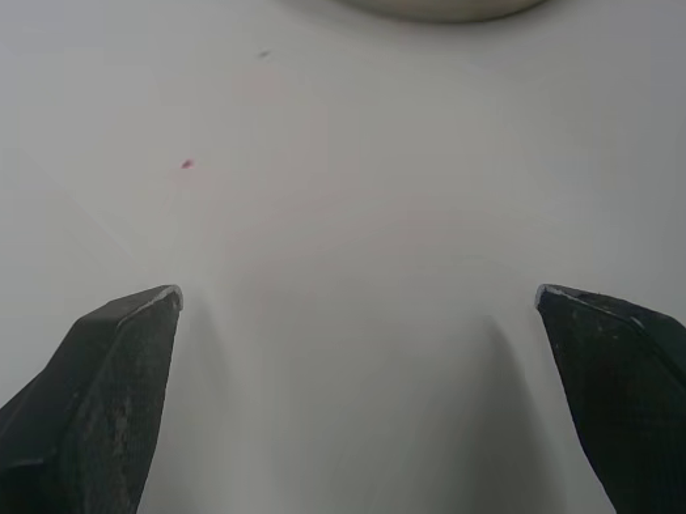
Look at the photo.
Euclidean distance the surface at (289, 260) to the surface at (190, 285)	23 mm
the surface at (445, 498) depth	100 mm
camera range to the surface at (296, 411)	105 mm
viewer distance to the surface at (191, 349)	108 mm
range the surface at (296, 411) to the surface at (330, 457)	11 mm
